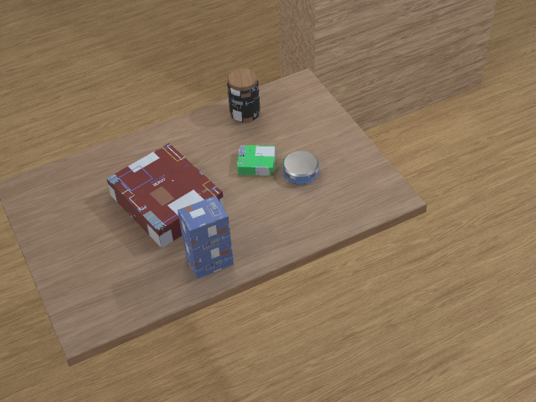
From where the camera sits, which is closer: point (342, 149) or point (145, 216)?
point (145, 216)

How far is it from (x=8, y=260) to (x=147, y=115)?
82.5 centimetres

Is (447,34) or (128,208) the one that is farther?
(447,34)

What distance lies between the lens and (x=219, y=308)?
9.363ft

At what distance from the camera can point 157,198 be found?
196.9cm

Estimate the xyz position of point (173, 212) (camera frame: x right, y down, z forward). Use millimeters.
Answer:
(-207, 25, 1941)

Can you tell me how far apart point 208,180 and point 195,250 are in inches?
9.20

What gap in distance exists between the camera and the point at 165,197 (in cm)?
197.2

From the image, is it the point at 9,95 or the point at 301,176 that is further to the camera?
the point at 9,95

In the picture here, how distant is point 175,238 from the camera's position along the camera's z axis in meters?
1.961

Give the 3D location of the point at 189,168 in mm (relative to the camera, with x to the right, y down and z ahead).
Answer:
(-180, -74, 2029)

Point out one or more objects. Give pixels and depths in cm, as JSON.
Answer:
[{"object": "jar", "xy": [244, 95], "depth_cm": 214.1}]

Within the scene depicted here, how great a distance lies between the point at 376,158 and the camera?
211.0 centimetres

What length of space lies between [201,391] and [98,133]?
123.1 centimetres

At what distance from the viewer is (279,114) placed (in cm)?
222.9

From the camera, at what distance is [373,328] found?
9.116ft

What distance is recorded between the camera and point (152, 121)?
3465 millimetres

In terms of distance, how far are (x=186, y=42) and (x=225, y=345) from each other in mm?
1552
